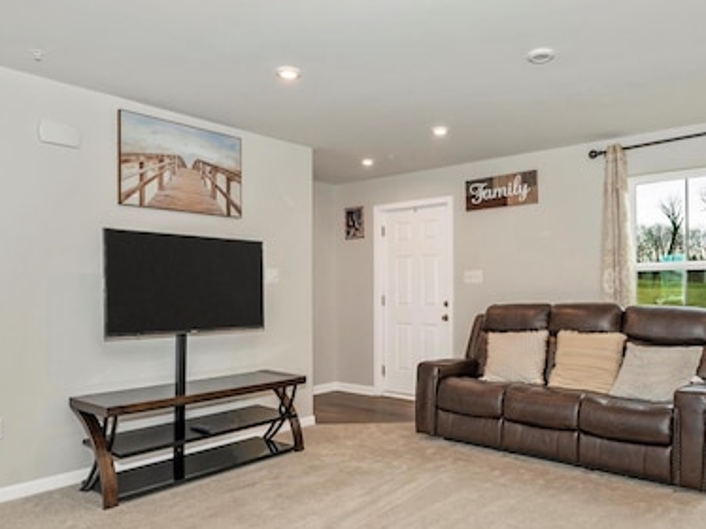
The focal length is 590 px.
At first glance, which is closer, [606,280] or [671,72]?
[671,72]

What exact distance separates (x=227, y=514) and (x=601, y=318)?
292 cm

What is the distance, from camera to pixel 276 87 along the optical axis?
375cm

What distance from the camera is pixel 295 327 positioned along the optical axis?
4.97 metres

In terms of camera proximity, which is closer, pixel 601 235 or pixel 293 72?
pixel 293 72

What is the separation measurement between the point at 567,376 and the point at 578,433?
56 centimetres

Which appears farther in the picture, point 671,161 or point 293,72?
point 671,161

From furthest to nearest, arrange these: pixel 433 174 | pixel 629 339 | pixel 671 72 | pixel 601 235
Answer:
pixel 433 174 > pixel 601 235 > pixel 629 339 > pixel 671 72

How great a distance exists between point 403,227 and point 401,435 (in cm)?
252

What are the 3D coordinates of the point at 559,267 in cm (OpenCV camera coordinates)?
(182, 3, 501)

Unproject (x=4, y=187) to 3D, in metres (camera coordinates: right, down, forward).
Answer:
(-1.88, -0.39, 3.50)

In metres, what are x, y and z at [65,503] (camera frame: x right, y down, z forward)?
(-1.56, 1.32, 3.25)

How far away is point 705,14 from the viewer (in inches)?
105

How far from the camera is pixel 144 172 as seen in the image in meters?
4.10

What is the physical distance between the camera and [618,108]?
4008mm

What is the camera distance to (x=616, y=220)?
4585 mm

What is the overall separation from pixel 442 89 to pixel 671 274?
8.04 ft

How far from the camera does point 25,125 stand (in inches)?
142

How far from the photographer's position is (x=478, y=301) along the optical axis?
5.60 meters

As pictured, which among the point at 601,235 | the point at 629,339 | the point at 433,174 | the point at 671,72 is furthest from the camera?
the point at 433,174

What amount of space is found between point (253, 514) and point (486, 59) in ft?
8.82

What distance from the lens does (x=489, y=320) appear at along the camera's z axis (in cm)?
479

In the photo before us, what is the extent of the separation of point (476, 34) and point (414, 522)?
2400mm
